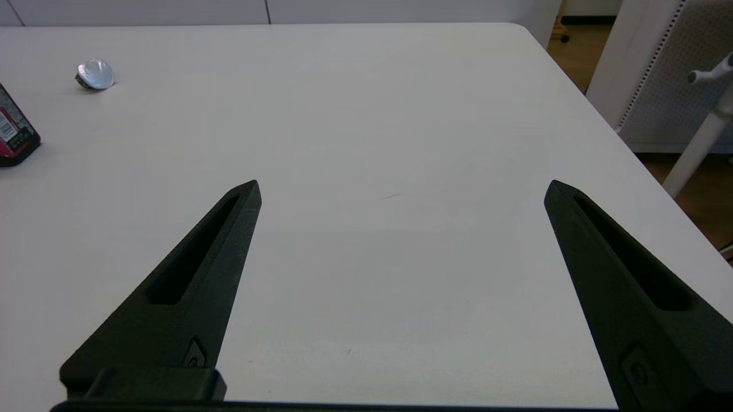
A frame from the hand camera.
Tell me how far into the scene the surface at (345, 385) sits, measured from the camera. Tell me briefly. -> 23 cm.
Is the distance from the camera to the surface at (543, 74) greater than the distance to the surface at (29, 390)? Reply YES or NO. -> YES
Checking: how far is the surface at (518, 341) from my camera right now? Answer in a sentence. -> The depth is 25 cm.
How much distance lies between the surface at (387, 329) and the surface at (518, 341), point to point? Answer in a sentence. -> It comes to 9 cm.
Compute the depth of the surface at (140, 59) in camera coordinates. Tell me briefly. -> Roughly 51 cm.
